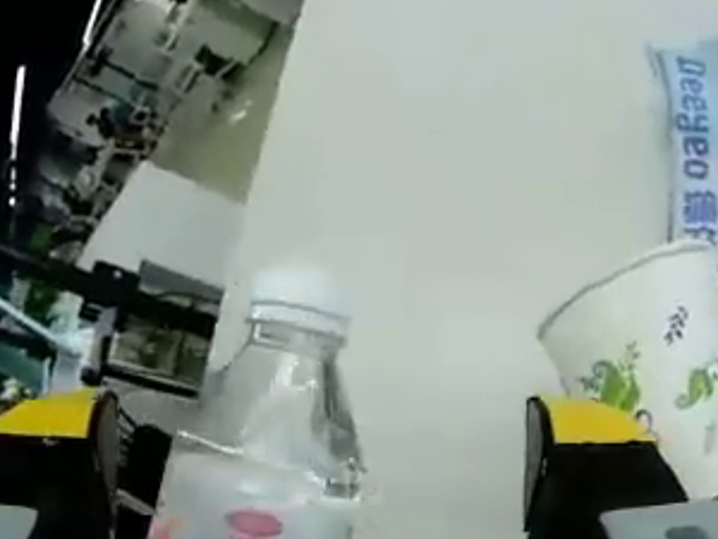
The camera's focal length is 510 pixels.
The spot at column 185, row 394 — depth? 155.6 centimetres
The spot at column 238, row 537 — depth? 11.3 centimetres
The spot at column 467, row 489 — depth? 24.3 centimetres
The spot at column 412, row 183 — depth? 37.2 centimetres
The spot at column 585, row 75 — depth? 25.9 centimetres
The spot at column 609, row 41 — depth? 24.8 centimetres
